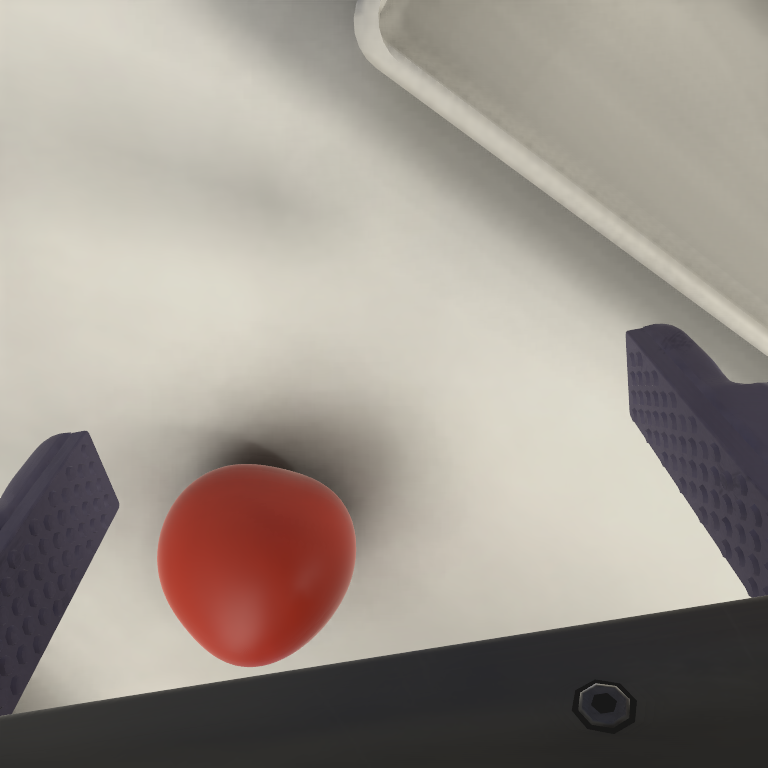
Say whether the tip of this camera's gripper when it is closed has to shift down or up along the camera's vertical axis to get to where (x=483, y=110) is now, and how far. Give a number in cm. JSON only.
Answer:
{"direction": "up", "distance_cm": 7.8}

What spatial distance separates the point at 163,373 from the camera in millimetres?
226

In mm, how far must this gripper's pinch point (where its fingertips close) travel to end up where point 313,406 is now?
82

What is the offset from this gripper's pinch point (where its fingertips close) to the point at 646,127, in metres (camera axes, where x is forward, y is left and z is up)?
(0.040, -0.074, 0.076)

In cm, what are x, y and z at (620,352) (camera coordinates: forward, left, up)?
(22.6, -7.3, 1.0)

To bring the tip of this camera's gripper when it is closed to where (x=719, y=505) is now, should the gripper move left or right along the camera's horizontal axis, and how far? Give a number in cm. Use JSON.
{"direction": "right", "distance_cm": 5.6}

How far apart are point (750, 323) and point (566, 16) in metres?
0.088

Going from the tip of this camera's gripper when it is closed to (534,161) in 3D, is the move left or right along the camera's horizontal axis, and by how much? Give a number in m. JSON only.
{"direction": "right", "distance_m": 0.038}

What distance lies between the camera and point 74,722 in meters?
0.065

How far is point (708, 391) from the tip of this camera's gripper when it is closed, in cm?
6.8

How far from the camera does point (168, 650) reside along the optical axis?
0.278 meters

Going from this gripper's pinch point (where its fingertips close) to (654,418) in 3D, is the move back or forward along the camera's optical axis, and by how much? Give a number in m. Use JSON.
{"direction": "back", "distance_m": 0.020}

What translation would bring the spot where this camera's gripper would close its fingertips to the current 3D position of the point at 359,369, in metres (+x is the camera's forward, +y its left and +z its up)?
(0.075, 0.003, 0.012)

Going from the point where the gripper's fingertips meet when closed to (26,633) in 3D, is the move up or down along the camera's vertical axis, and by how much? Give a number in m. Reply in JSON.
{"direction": "down", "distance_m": 0.033}

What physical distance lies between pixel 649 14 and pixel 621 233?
6.1 cm

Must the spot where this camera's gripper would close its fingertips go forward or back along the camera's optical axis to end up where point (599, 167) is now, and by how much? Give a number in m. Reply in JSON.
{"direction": "forward", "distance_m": 0.044}

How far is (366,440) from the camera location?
23.8 cm

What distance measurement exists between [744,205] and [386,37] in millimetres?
108

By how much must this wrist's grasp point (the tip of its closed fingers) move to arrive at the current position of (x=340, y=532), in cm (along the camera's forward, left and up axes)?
(5.7, 0.7, -3.5)

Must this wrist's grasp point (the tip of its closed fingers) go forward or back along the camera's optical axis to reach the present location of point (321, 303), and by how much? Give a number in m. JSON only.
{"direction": "forward", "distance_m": 0.065}
